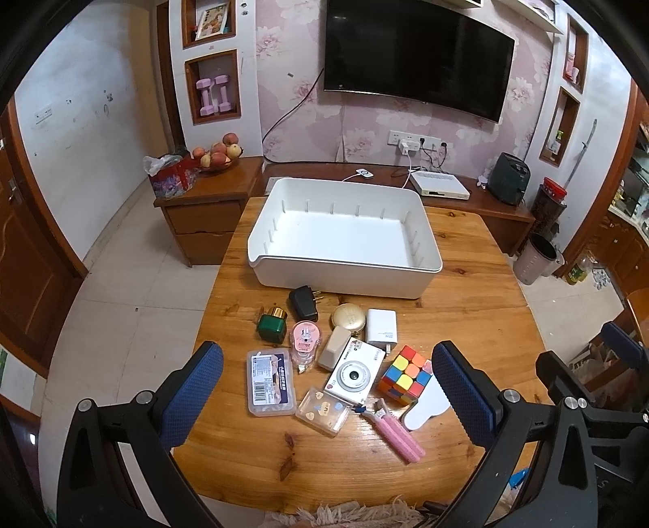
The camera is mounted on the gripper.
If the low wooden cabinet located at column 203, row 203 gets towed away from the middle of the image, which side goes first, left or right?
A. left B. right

A

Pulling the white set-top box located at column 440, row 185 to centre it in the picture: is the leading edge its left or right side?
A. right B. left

B

